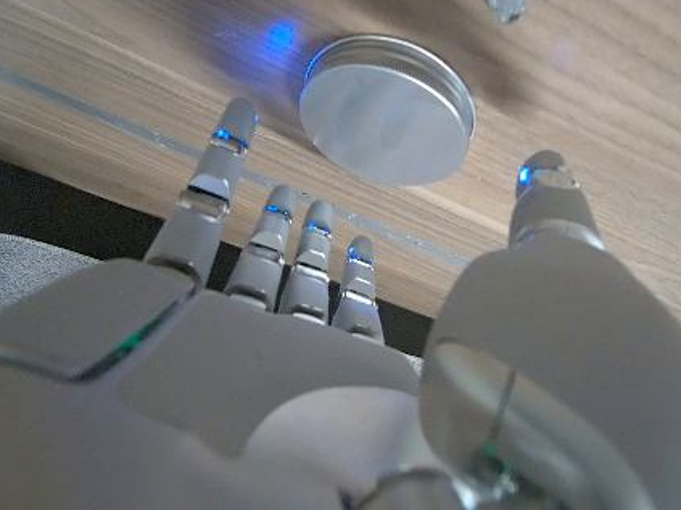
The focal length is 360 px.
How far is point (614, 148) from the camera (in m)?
0.16
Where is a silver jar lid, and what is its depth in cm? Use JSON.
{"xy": [367, 81], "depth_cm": 14.3}
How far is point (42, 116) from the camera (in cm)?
29.3
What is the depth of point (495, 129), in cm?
16.7
